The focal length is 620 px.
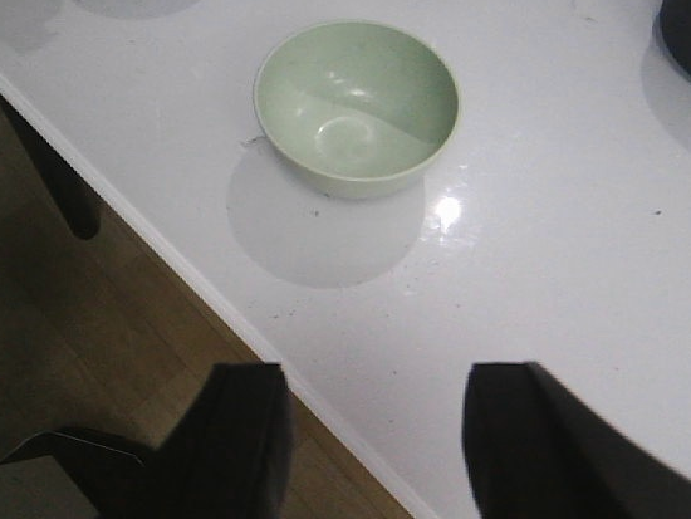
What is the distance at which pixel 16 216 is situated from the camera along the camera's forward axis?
1.258 meters

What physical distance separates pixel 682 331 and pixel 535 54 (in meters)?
0.247

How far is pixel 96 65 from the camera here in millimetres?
469

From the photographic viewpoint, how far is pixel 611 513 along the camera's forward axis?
0.074 metres

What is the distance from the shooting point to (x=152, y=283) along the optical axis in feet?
3.974

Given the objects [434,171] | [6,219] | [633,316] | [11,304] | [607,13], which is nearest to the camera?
[633,316]

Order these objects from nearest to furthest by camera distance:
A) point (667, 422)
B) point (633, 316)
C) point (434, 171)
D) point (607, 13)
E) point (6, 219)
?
point (667, 422) → point (633, 316) → point (434, 171) → point (607, 13) → point (6, 219)

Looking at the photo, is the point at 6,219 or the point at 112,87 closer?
the point at 112,87

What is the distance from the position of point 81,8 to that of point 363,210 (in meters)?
0.285

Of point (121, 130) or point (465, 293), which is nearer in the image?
point (465, 293)

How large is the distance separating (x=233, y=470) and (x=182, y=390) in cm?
109.5

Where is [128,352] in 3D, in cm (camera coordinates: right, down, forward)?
(-39.4, 16.9, 115.0)

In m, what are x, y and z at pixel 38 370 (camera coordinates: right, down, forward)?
(-0.543, 0.195, 1.127)

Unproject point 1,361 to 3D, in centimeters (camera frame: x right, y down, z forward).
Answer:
(-60.9, 18.0, 113.0)

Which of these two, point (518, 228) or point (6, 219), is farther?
point (6, 219)

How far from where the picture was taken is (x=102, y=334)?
3.810 feet

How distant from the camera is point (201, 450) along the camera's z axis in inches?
3.49

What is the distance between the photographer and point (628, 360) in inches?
15.30

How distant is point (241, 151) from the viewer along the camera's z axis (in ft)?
1.447

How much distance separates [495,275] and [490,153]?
10.0 cm

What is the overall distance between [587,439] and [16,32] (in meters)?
0.524

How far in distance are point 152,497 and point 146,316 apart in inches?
45.57

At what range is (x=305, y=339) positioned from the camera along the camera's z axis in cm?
38.2
